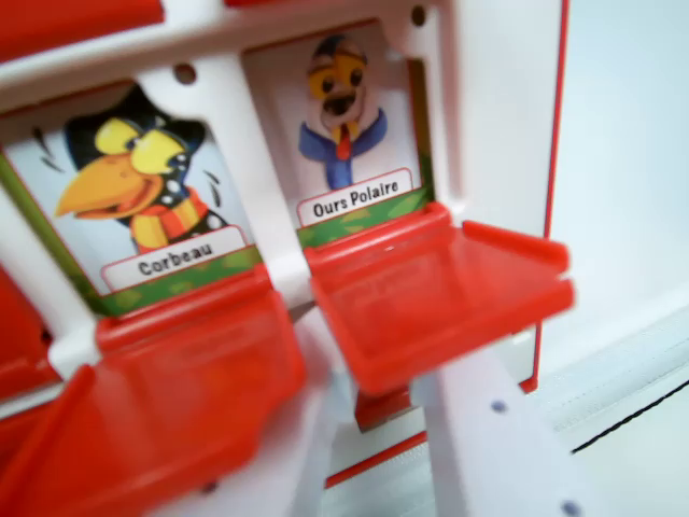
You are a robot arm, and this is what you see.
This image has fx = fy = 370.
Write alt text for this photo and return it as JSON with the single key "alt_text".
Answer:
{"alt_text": "Close-up of a white and red game board with open red flaps and two cartoon animal cards labelled Corbeau and Ours Polaire."}
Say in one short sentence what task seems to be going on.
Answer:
The gripper seems to be moving the red flaps on a character-card game board.
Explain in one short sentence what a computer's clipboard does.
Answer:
It temporarily holds copied or cut data so that it can be pasted elsewhere.
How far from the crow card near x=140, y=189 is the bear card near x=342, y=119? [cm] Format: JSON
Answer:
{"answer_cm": 3.2}
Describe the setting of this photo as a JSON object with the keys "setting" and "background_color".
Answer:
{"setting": "close-up of a tabletop game", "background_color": "white"}
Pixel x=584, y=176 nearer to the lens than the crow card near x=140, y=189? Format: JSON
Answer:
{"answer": false}
